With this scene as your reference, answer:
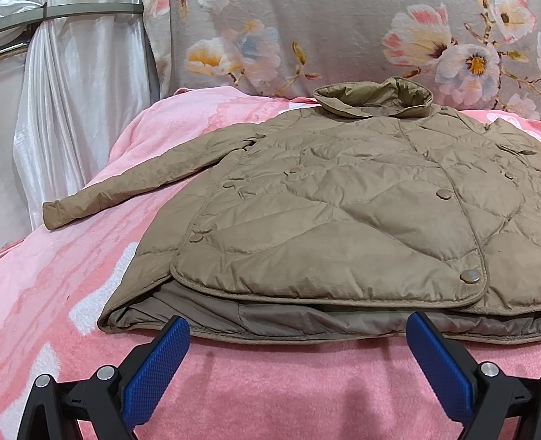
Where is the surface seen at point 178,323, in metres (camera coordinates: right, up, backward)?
(-0.041, -0.044, -0.104)

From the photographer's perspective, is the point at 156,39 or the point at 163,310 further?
the point at 156,39

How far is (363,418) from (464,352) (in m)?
0.078

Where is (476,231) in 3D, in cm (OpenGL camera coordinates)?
(14.8, -0.6, -14.9)

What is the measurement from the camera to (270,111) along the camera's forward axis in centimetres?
63.5

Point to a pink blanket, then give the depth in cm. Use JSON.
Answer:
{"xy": [275, 410], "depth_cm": 12.2}

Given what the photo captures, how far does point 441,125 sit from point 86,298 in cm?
57.2

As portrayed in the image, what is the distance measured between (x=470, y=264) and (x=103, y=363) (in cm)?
27.5

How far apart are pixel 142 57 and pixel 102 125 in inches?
9.74

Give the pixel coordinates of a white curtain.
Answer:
(59, 86)

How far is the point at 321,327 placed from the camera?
0.444ft

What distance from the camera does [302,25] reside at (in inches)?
21.69

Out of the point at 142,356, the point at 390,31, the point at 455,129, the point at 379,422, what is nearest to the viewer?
the point at 142,356

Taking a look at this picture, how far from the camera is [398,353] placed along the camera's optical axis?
5.26 inches

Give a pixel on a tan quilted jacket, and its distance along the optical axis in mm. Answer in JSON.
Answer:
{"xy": [361, 216], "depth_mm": 183}

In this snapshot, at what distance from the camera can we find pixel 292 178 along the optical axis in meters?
0.267

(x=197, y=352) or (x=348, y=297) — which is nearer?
(x=348, y=297)

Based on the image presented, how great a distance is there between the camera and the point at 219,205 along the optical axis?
0.258 meters

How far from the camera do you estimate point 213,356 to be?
157 millimetres

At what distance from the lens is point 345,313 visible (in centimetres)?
13.4
